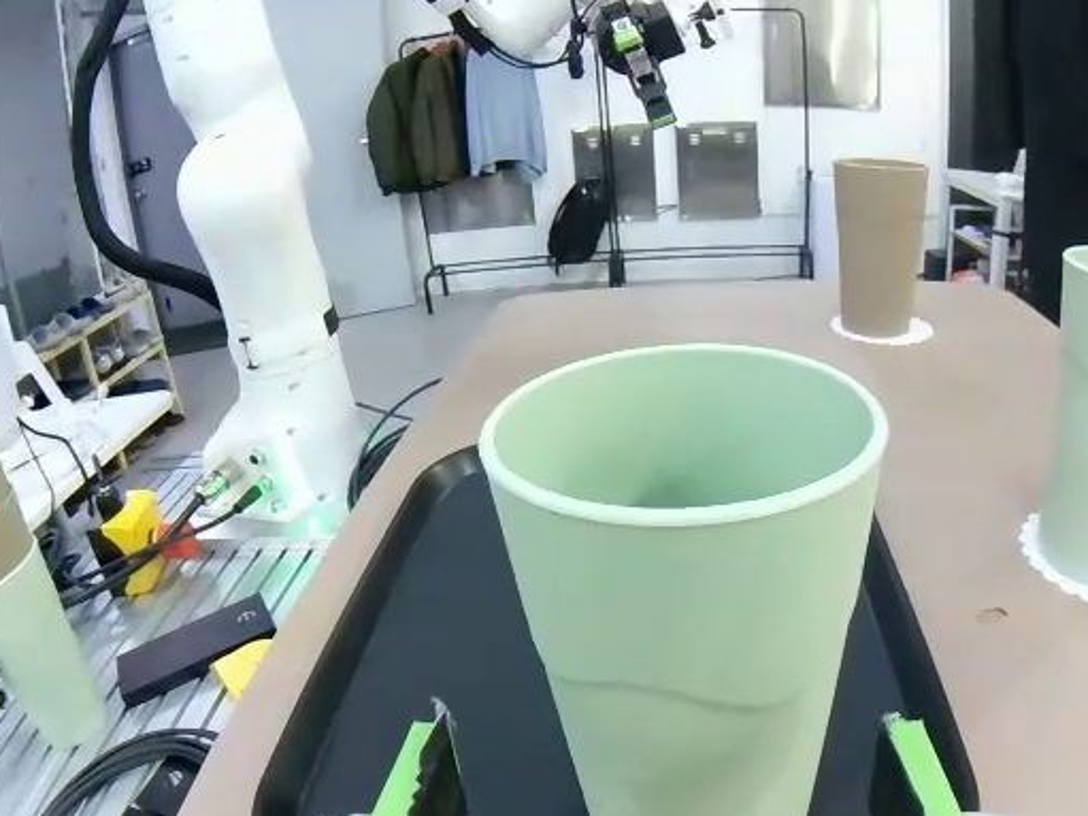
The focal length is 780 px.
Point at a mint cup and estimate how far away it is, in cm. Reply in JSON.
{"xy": [748, 567], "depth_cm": 13.7}
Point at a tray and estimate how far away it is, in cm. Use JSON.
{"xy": [431, 627], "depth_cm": 35.7}
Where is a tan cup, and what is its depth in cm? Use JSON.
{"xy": [880, 194], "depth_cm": 58.8}
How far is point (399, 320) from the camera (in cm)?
373.9
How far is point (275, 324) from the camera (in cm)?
64.2
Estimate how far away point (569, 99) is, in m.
3.284
